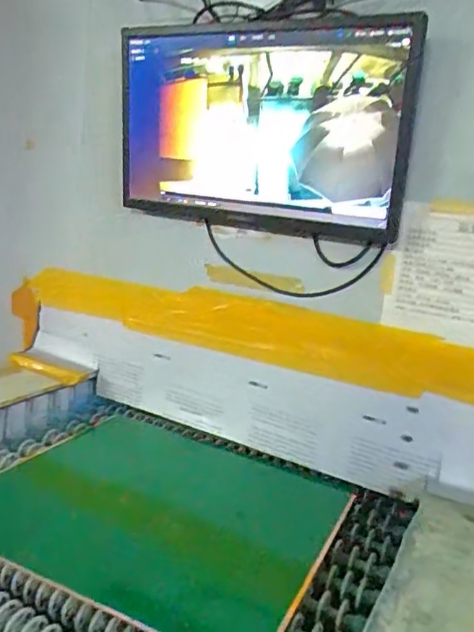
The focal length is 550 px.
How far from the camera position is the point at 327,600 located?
2.193 feet

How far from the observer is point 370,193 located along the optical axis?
77.7 centimetres

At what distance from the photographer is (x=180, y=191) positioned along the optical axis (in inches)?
37.39

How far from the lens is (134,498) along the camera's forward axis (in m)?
1.065

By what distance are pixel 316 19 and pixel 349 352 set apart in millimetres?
492

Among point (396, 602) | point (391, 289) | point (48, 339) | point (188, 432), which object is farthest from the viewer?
point (48, 339)

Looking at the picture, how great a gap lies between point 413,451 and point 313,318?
26.0 cm

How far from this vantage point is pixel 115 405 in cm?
113.6

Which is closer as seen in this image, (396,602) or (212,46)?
(396,602)

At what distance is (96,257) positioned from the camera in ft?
3.847

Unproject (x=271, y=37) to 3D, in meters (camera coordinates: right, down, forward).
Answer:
(0.048, -0.393, 0.770)

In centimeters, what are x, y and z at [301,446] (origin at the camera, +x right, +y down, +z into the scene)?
(11.1, 22.4, 94.8)

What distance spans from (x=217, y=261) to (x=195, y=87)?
0.295 metres

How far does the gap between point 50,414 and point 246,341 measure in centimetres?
41.9

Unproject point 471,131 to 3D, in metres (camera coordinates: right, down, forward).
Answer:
(0.309, -0.243, 0.720)

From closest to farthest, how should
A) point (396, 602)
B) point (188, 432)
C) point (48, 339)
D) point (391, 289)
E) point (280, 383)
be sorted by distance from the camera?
point (396, 602) → point (391, 289) → point (280, 383) → point (188, 432) → point (48, 339)

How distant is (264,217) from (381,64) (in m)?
0.286

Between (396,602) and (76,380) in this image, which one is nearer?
(396,602)

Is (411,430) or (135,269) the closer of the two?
(411,430)

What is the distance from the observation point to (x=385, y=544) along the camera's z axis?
30.99 inches

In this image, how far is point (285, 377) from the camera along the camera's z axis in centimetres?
96.0

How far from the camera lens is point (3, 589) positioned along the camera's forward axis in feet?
2.087

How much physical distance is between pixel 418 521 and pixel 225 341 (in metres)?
0.449
